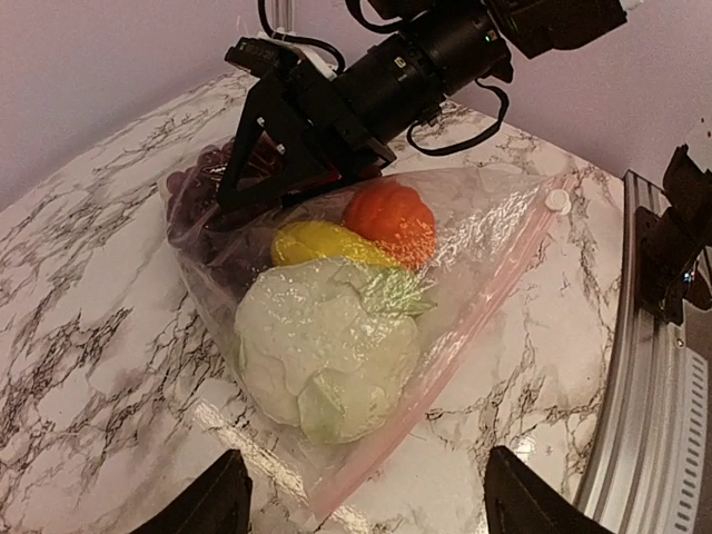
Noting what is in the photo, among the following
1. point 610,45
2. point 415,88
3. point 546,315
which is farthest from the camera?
point 610,45

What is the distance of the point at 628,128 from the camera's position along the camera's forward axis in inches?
18.45

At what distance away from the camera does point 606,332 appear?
12.00 inches

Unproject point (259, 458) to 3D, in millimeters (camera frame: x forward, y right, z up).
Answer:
(222, -68, -122)

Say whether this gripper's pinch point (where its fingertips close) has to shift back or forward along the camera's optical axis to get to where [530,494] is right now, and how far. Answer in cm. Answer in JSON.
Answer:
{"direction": "back", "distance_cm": 2.8}

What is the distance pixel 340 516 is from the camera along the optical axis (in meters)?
0.203

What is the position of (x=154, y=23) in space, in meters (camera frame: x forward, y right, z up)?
(0.443, -0.334, 0.400)

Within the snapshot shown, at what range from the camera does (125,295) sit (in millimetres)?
292

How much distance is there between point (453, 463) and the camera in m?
0.229

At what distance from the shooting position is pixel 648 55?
378 mm

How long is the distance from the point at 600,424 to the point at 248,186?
31.7 centimetres

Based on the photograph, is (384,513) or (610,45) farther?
(610,45)

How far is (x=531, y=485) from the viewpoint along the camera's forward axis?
0.069 meters

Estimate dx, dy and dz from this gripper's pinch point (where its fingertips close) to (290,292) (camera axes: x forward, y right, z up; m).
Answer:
(0.124, -0.043, 0.043)

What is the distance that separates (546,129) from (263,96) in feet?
1.757

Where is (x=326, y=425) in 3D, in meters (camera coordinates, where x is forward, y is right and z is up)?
(0.199, -0.021, -0.085)

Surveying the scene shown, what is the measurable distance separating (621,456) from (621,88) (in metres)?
0.518

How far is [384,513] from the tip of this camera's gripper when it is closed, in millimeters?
151

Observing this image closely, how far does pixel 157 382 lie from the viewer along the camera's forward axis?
24.7 cm

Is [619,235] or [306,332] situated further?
[619,235]

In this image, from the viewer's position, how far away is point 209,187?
27.0cm

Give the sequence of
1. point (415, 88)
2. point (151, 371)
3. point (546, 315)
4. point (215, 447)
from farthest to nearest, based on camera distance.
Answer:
point (546, 315)
point (151, 371)
point (215, 447)
point (415, 88)

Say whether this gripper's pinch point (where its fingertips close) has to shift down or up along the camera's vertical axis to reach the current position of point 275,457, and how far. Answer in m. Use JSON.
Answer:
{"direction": "down", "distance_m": 0.068}

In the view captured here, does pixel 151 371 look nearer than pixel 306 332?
No

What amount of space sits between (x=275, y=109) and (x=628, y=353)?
0.356 metres

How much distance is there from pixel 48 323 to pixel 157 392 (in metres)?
0.148

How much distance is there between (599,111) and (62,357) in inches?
29.67
